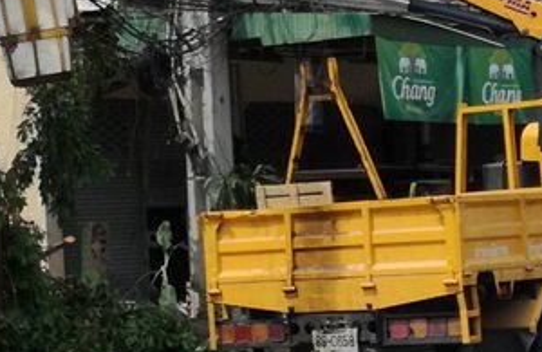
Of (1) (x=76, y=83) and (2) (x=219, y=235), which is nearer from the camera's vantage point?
(2) (x=219, y=235)

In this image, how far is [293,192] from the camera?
588 inches

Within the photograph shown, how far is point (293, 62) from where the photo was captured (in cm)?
2399

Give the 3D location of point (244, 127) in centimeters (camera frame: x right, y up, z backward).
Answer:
(-37, 69, -2451)

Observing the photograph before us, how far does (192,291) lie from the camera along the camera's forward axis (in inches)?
733

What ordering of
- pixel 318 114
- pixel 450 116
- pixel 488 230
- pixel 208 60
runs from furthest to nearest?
pixel 450 116, pixel 208 60, pixel 318 114, pixel 488 230

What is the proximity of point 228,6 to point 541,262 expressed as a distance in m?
6.69

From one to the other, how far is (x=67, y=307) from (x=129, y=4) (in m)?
3.53

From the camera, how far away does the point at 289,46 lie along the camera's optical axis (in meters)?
21.1

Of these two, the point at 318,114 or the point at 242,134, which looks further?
the point at 242,134

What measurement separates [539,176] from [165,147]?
797cm

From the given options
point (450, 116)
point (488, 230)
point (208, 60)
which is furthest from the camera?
point (450, 116)

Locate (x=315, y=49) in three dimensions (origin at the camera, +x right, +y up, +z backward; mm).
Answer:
(563, 1608, -22168)

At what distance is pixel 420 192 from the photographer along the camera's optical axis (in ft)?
59.0

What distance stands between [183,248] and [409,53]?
3.81m

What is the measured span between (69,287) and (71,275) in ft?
6.62

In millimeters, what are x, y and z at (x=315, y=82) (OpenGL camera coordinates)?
(391, 830, -15411)

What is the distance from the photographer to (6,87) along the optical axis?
2117 cm

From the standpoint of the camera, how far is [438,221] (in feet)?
42.2

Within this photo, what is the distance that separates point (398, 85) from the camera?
21.4m

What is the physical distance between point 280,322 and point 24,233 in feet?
11.3

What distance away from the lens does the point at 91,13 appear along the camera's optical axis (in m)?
18.3

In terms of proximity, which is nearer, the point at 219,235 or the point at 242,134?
the point at 219,235
